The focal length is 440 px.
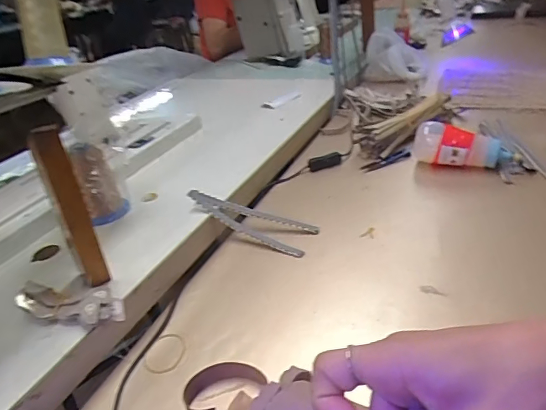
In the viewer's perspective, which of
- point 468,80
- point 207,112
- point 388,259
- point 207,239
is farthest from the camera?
point 207,112

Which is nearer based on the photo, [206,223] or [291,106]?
[206,223]

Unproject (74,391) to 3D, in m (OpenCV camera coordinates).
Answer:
(-0.187, 0.176, 0.431)

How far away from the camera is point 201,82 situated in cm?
124.0

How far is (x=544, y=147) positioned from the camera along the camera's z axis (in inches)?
27.93

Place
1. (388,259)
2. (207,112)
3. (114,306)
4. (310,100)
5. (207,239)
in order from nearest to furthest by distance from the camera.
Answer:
(114,306) < (388,259) < (207,239) < (310,100) < (207,112)

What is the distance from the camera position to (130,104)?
1.286 m

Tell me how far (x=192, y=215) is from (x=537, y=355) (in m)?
0.494

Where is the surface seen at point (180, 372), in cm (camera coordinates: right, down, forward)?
(-9.0, 16.3, 43.8)

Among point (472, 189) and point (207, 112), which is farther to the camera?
point (207, 112)

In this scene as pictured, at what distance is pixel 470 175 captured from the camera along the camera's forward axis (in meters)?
0.677

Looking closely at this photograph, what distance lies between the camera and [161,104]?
1303 millimetres

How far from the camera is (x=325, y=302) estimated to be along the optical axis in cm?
49.4

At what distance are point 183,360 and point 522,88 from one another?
929mm

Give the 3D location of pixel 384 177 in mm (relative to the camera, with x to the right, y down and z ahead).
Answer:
(181, -45, 706)

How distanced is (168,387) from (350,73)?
36.89 inches

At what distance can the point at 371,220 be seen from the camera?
60.1 cm

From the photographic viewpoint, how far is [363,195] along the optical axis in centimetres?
66.4

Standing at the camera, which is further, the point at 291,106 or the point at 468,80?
the point at 291,106

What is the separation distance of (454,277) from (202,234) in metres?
0.326

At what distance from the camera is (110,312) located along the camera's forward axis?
1.545ft

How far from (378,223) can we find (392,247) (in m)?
0.054

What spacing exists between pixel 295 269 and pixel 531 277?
275mm
